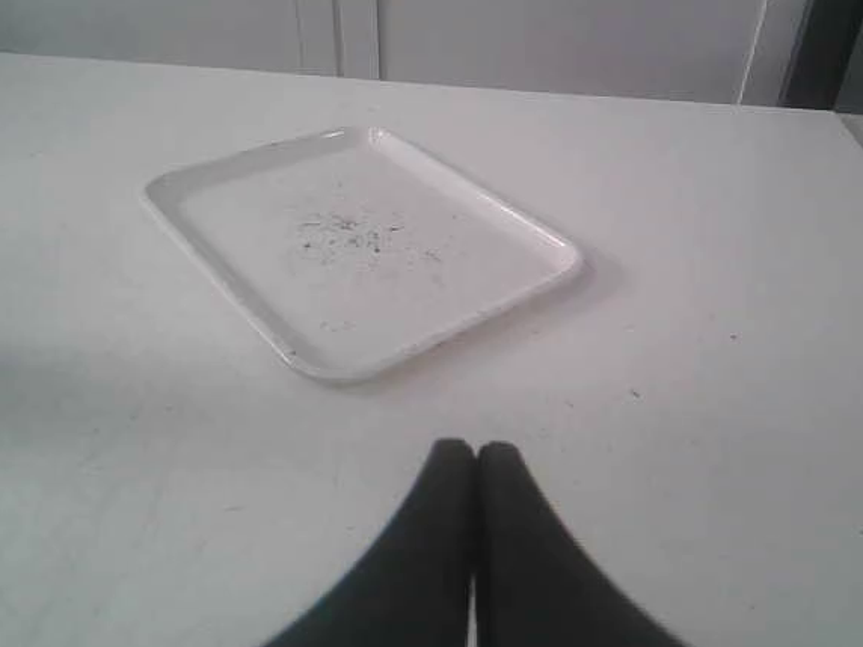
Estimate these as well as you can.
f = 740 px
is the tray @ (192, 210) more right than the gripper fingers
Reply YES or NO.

NO

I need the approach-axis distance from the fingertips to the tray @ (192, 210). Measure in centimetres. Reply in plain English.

Still 38.5 cm.

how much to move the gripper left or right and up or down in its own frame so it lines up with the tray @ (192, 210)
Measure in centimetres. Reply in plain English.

Shift 18.2 cm to the left and 4.5 cm down.

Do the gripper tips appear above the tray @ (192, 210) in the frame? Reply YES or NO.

NO.

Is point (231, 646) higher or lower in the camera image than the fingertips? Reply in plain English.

Point (231, 646) is lower in the camera image.

